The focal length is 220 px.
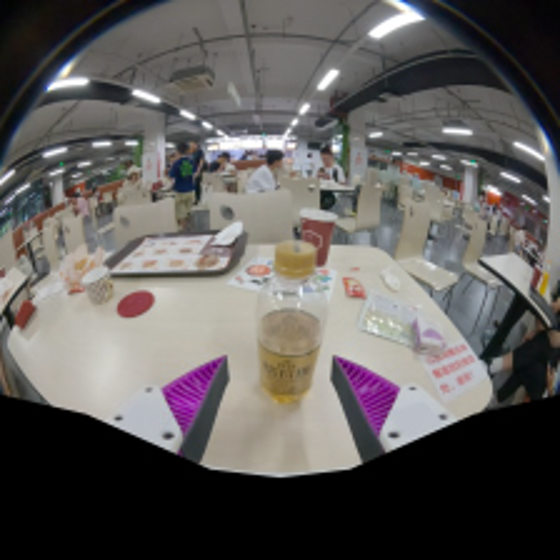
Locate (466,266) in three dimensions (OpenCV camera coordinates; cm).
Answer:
(152.3, -10.3, 129.5)

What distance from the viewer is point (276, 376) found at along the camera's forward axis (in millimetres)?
188

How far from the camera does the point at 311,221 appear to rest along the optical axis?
0.474m

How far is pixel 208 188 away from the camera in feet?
8.370

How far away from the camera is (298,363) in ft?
0.582

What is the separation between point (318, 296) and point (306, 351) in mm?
48

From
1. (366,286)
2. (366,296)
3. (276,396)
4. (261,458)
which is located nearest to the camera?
(261,458)

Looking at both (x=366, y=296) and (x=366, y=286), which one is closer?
(x=366, y=296)

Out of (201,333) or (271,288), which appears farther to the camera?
(201,333)

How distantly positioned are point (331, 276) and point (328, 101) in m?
7.254

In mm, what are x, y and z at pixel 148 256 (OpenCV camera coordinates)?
(-389, -66, 554)

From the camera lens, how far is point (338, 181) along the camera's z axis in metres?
2.431

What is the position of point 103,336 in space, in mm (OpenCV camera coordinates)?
(-317, 103, 279)

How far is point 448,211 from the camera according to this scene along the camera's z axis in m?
2.775

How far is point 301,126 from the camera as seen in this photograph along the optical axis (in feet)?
21.042

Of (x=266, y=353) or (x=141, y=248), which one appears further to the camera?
(x=141, y=248)

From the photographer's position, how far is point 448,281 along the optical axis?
3.471 ft

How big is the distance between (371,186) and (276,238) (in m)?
1.298

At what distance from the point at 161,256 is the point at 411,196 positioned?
196.67 inches

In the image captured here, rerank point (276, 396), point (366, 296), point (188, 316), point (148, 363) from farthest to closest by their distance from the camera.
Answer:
point (366, 296) > point (188, 316) > point (148, 363) > point (276, 396)

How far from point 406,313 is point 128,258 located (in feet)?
2.440

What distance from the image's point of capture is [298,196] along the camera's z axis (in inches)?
67.43

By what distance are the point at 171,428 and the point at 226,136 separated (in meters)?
8.364
